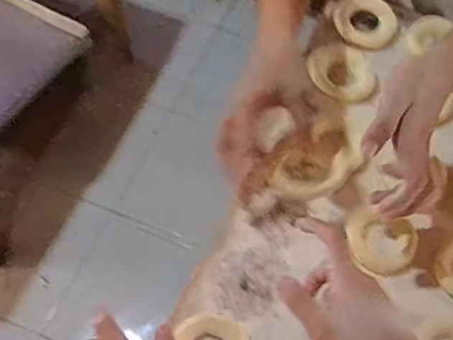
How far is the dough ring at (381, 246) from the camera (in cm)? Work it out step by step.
Edges: (347, 241), (418, 241)
Actual size ~ 8.0 cm
Size in pixels = 418 - 347 = 71 px
Focal length ~ 550 px
Distance from the camera = focal length * actual size / size in pixels = 550 * 8.0 / 71 = 62.0 cm
